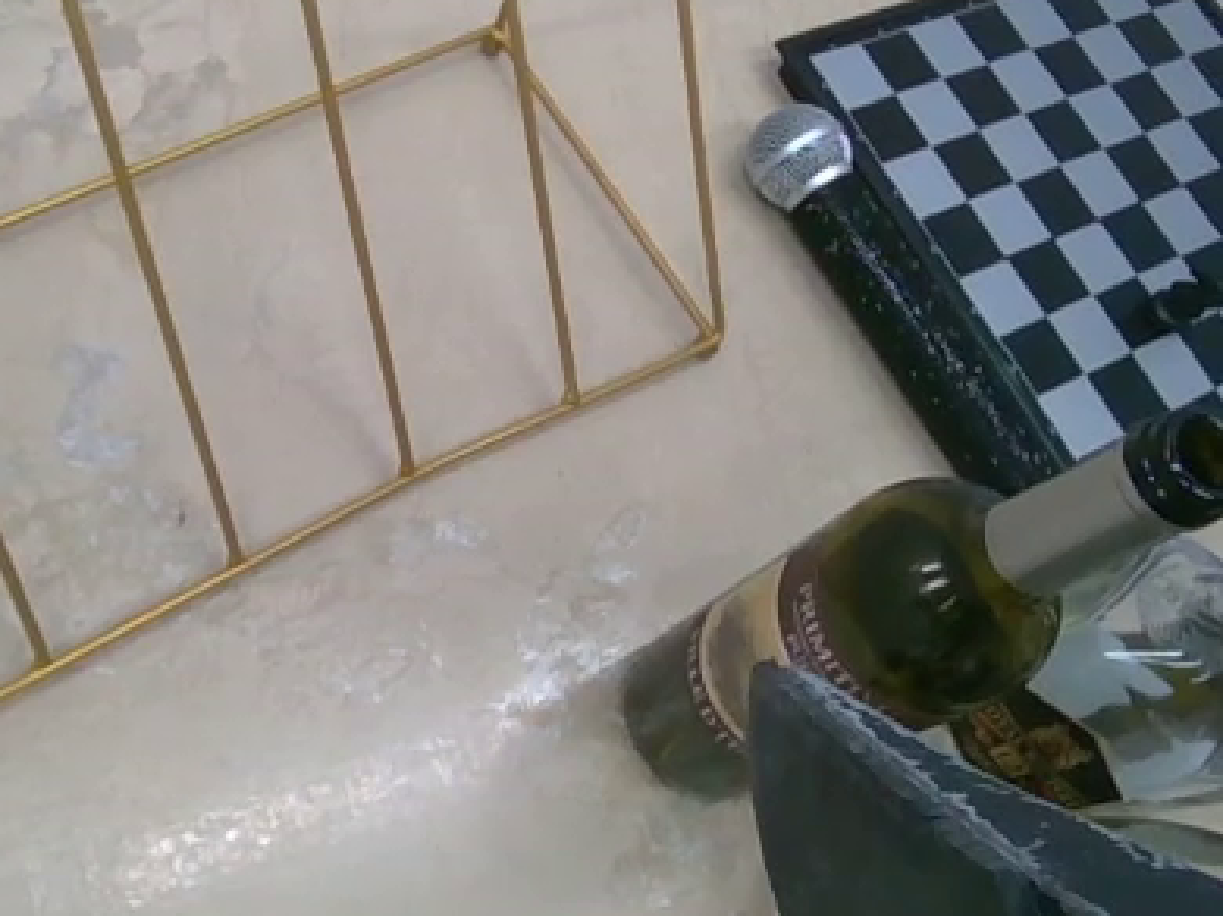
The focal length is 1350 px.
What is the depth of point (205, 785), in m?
0.52
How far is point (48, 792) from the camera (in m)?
0.51
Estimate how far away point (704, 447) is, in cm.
63.2
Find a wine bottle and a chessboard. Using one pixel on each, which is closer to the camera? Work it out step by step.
Wine bottle: at (904, 603), depth ≈ 39.5 cm
Chessboard: at (1127, 258), depth ≈ 71.6 cm
Depths: 39.5 < 71.6
Closer: wine bottle
